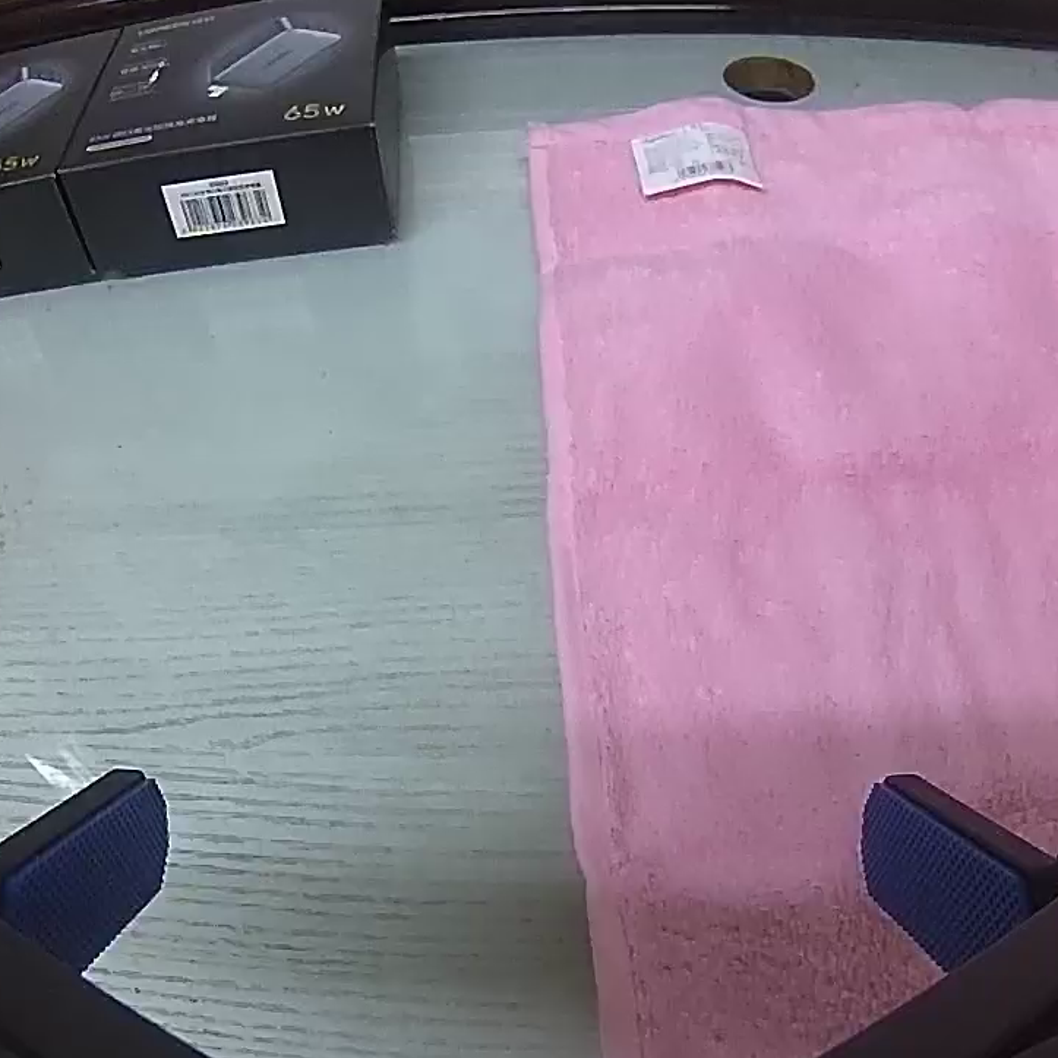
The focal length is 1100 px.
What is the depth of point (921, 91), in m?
0.39
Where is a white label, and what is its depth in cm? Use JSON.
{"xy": [694, 157], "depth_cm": 34.7}
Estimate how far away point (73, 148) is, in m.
0.32
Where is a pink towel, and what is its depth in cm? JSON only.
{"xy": [1030, 527], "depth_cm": 25.5}
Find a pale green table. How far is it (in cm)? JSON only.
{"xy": [79, 571], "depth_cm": 28.1}
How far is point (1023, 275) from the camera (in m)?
0.30
